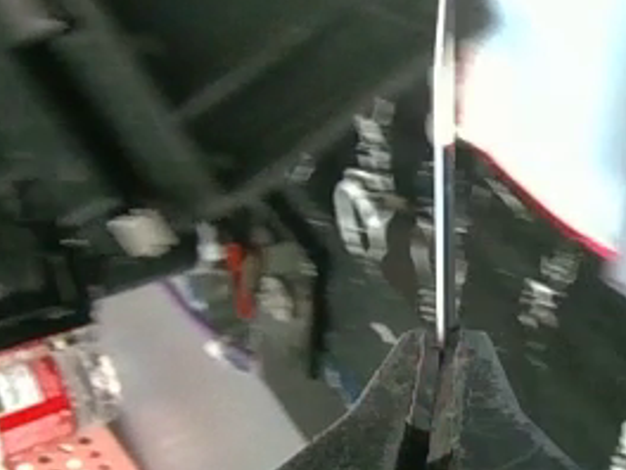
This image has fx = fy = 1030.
State how much farther from the camera the spot at pixel column 510, row 119 is than the spot at pixel column 309, row 454.
1: 98 millimeters 2: 144 millimeters 3: 67 millimeters 4: 212 millimeters
Answer: 2
Not the pixel distance, the real one: how far is the spot at pixel column 510, row 119 from the spot at pixel column 29, row 456?
1: 377 millimeters 2: 643 millimeters
Answer: 2
Order the spot at pixel column 475, row 143 and the spot at pixel column 29, row 456 by distance to the camera: which is closest?
1: the spot at pixel column 475, row 143 2: the spot at pixel column 29, row 456
Answer: 1
Could you estimate how far the spot at pixel column 176, row 388 is from the camera?
1: 645 millimeters 2: 343 millimeters
Answer: 1
I'd like the distance from the camera to the spot at pixel column 318, row 293.
1: 1120 millimeters 2: 401 millimeters 3: 565 millimeters 4: 796 millimeters
Answer: 2
distance camera the spot at pixel column 601, row 324
1: 1180 millimeters 2: 540 millimeters 3: 248 millimeters 4: 113 millimeters
Answer: 3
